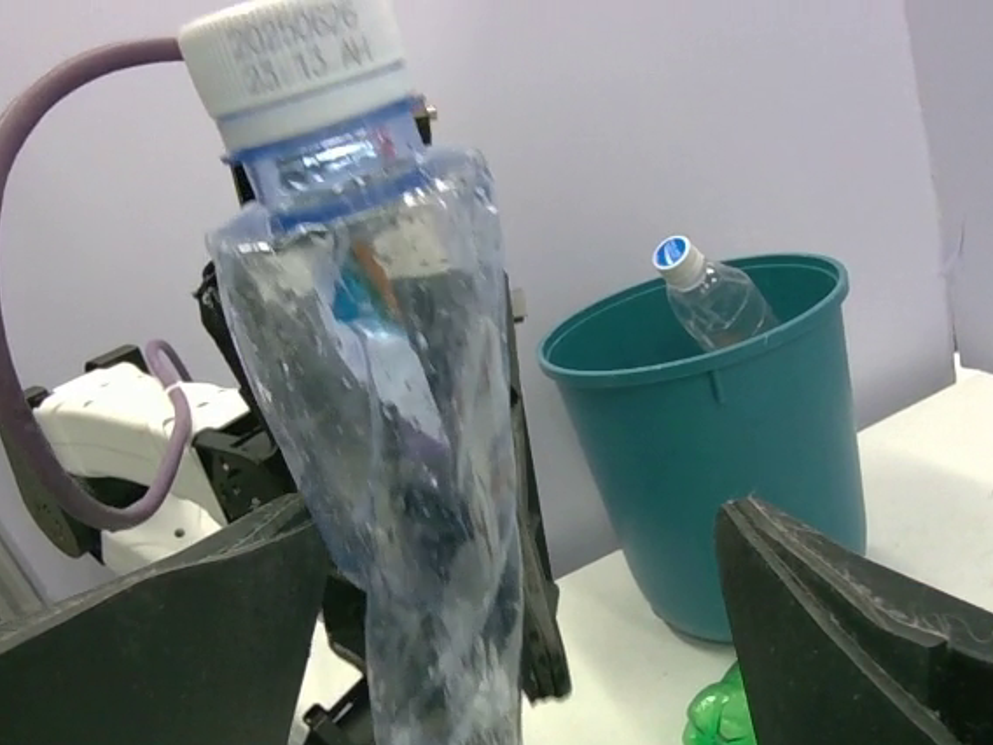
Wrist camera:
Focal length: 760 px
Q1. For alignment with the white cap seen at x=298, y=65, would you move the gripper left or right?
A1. Left.

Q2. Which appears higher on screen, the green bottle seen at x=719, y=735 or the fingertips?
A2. The fingertips.

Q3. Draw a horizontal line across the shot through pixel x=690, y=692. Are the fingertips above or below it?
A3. Above.

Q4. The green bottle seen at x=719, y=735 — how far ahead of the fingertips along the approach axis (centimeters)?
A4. 7.5 centimeters.

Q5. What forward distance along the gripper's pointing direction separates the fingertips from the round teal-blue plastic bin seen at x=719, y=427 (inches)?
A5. 9.5 inches.

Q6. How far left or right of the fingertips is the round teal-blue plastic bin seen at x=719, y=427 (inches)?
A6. 5.0 inches right.

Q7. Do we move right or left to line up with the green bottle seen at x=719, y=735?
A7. Right.

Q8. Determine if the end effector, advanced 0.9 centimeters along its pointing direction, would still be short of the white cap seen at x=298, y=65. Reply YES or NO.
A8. YES.

